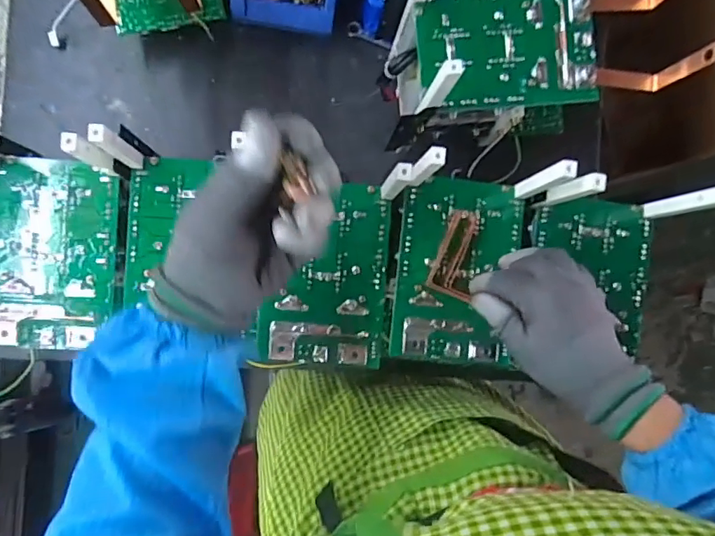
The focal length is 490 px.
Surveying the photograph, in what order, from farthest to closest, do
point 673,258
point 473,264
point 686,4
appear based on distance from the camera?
point 673,258 > point 686,4 > point 473,264

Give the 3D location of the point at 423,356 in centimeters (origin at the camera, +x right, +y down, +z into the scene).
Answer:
(5.9, 8.0, 44.6)

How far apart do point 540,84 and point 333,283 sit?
264mm

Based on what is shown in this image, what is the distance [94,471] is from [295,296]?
206mm

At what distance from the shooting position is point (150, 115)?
56.1cm

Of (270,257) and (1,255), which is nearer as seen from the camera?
(270,257)

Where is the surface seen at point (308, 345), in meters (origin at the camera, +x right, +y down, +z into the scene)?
(-0.044, 0.070, 0.439)

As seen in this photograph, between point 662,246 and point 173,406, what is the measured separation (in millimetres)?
1625

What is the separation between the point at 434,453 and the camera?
44.6 cm

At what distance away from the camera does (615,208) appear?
47.0 cm

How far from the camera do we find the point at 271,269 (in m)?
0.314

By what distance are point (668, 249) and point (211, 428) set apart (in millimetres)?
1599

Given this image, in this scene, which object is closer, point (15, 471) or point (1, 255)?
point (1, 255)

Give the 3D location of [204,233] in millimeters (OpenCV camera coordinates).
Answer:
(-90, -20, 283)

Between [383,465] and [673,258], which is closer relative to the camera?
[383,465]

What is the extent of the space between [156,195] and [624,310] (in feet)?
1.445

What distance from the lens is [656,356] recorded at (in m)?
1.359

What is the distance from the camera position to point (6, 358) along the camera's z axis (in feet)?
1.838

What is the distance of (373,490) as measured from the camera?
0.433 meters

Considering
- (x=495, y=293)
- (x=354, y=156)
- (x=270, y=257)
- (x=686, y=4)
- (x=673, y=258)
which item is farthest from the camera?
(x=673, y=258)

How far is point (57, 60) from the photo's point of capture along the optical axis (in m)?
0.546

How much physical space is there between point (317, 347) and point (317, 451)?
149 millimetres

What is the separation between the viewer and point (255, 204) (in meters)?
0.284
